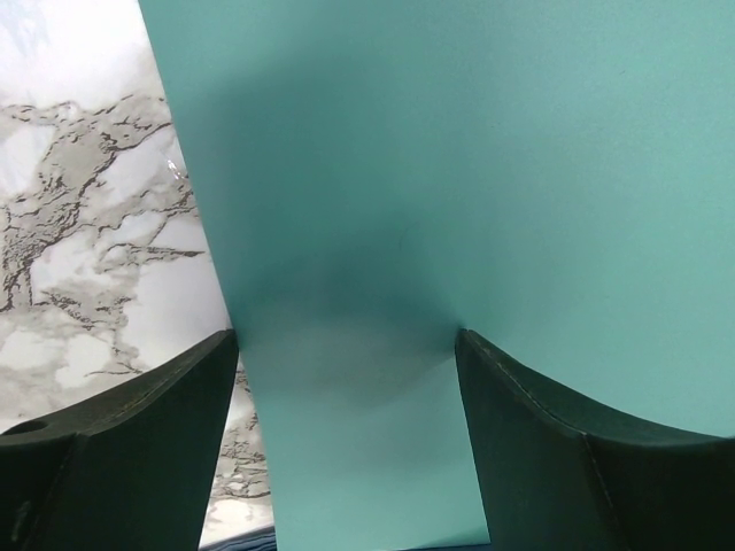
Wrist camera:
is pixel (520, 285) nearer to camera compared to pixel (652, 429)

no

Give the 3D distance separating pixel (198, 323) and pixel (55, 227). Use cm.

approximately 4.9 centimetres

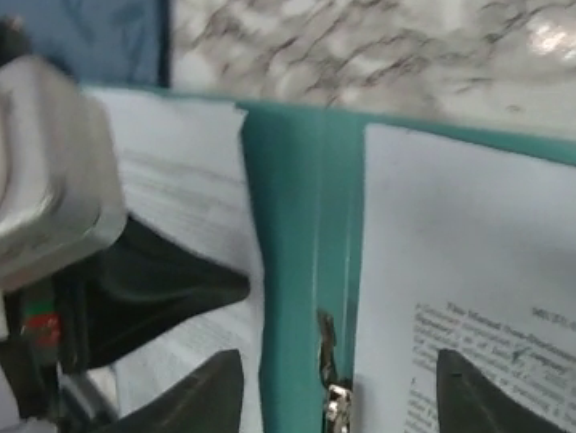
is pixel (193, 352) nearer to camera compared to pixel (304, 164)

no

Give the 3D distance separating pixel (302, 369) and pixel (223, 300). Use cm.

approximately 4.8 centimetres

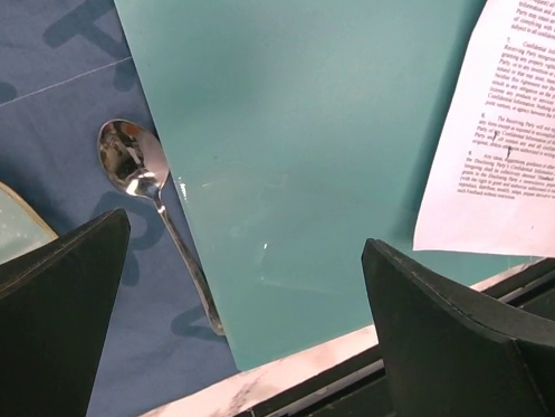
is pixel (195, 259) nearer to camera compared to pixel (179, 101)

no

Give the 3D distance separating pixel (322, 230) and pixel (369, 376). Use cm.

approximately 15.5 centimetres

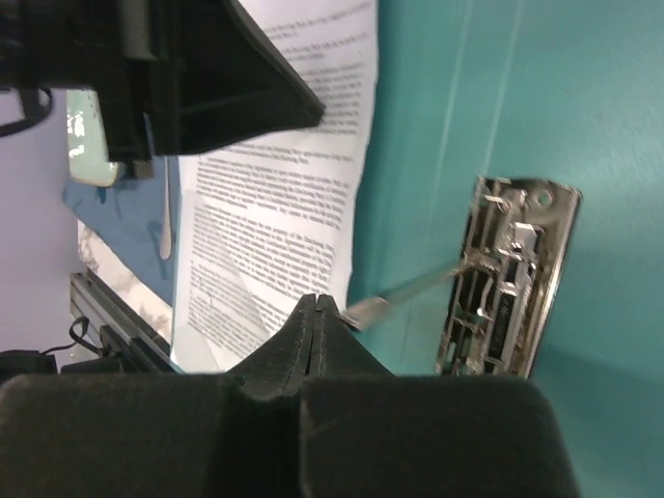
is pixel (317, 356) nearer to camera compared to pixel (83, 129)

yes

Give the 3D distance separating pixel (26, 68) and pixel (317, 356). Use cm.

approximately 13.0 centimetres

